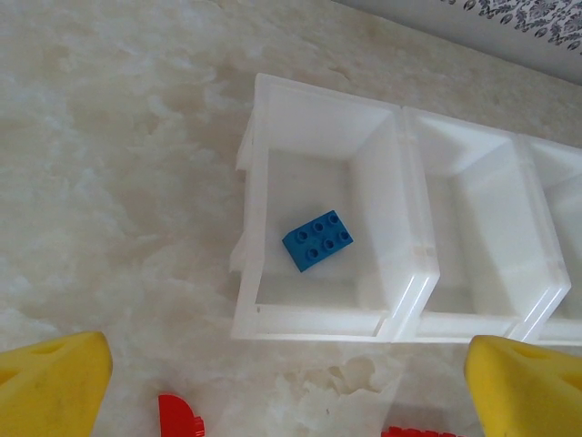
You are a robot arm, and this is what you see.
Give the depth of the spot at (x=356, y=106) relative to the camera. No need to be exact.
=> 278 millimeters
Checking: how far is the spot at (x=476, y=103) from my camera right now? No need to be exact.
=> 452 millimeters
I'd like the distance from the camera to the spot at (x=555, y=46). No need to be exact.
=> 502 millimeters
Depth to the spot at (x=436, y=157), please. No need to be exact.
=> 340 millimeters
